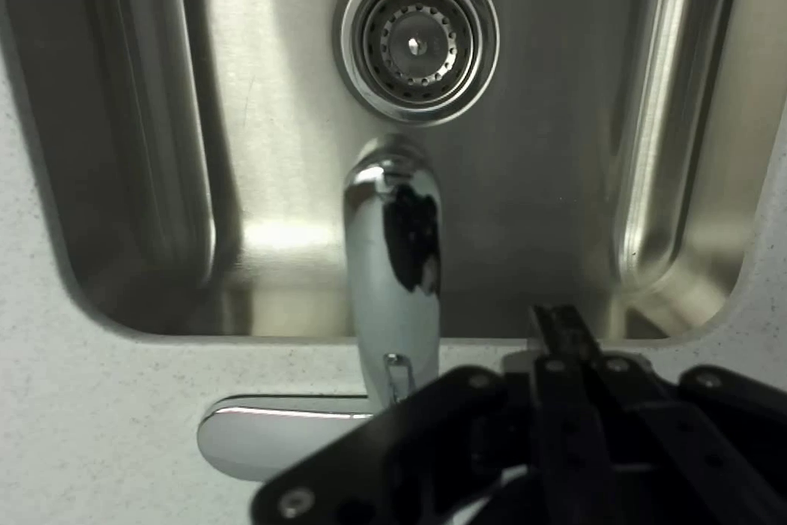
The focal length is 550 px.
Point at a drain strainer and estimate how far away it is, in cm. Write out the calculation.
Location: (419, 43)
Opposite edges: (341, 61), (495, 61)
Span in pixels = 495 - 341 = 154 px
Real span ≈ 11.5 cm
Distance from the camera = focal length * real span / span in pixels = 550 * 11.5 / 154 = 41.1 cm
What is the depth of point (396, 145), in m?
0.141
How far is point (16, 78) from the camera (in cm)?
26.1
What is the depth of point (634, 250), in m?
0.447
